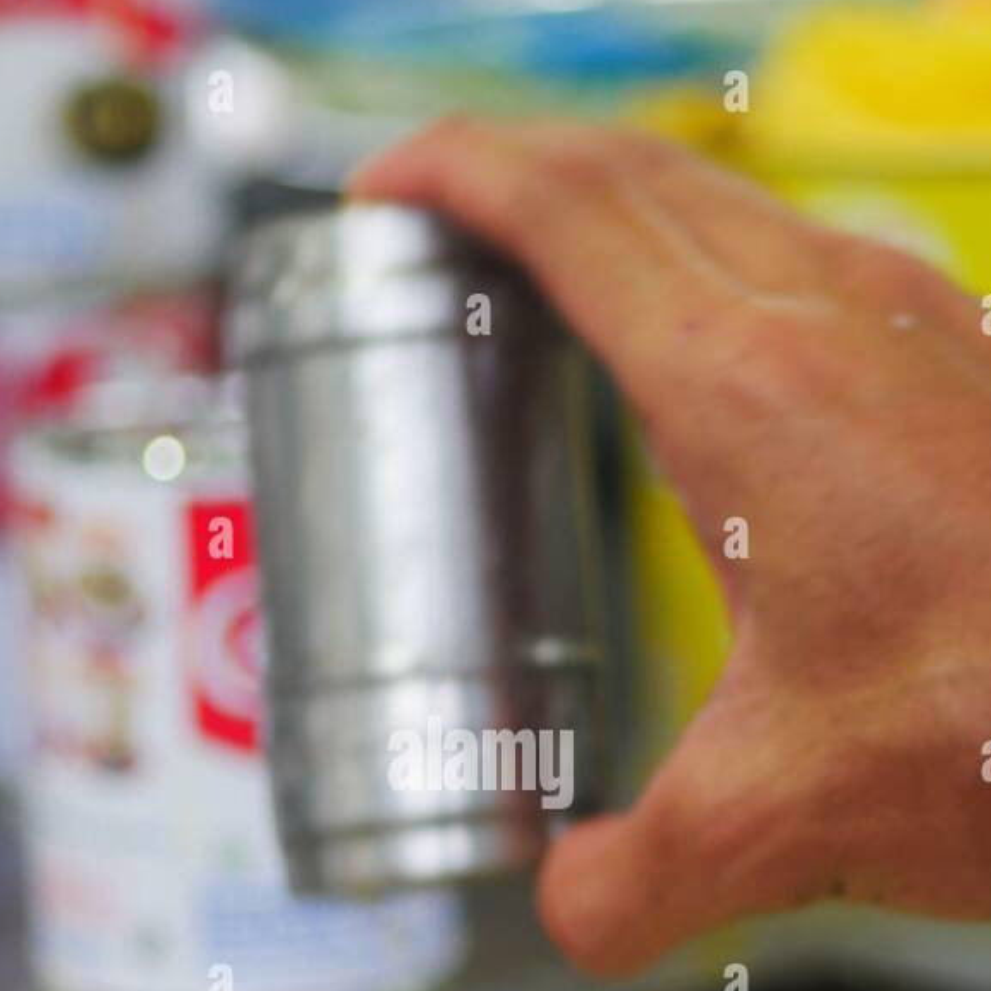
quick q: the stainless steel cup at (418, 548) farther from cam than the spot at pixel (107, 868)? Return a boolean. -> false
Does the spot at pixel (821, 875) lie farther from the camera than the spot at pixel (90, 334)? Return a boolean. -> false
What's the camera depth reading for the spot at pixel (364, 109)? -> 108.6 centimetres
